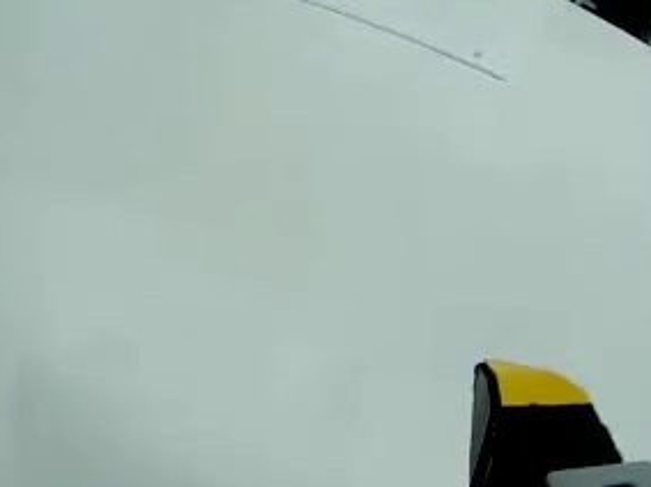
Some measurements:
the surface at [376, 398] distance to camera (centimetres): 25
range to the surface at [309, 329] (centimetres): 27
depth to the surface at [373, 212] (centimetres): 34
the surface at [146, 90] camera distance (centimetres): 37
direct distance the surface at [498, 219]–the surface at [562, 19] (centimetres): 69
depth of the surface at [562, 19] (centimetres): 81
